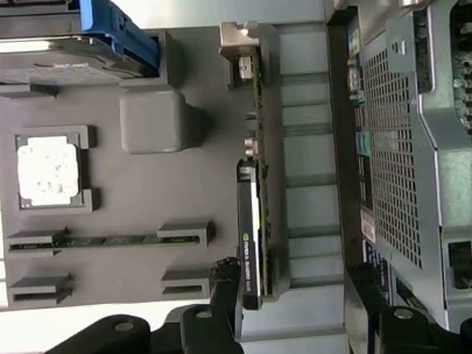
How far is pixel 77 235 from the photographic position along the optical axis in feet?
1.205

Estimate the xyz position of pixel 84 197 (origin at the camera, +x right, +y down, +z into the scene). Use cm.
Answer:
(-11.2, 1.5, 35.3)

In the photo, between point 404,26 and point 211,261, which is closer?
point 404,26

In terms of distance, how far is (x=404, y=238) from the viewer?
239 mm

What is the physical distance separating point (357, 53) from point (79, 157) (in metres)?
0.217

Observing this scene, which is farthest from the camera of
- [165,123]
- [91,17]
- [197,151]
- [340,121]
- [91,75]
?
[197,151]

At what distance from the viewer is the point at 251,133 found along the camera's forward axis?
0.910 feet

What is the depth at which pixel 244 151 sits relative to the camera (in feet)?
1.160

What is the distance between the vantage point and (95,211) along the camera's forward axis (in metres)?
0.364

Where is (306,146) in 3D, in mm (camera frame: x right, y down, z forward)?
(55, -24, 356)

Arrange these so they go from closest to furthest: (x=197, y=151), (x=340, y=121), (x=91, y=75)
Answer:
(x=91, y=75) < (x=340, y=121) < (x=197, y=151)

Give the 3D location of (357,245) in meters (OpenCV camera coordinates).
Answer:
(0.091, 0.051, 0.343)

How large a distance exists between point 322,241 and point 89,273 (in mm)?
183

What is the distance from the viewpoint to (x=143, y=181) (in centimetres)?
36.0

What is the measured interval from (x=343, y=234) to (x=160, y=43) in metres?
0.191

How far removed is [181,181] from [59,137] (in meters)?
0.094

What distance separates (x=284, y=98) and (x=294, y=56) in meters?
0.033

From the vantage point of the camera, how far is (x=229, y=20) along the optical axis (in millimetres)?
348

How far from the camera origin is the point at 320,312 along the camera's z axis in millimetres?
368

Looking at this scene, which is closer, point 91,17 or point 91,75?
point 91,17

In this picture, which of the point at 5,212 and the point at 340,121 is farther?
the point at 5,212

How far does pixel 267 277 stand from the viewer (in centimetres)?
29.3

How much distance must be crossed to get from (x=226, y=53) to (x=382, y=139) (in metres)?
0.104
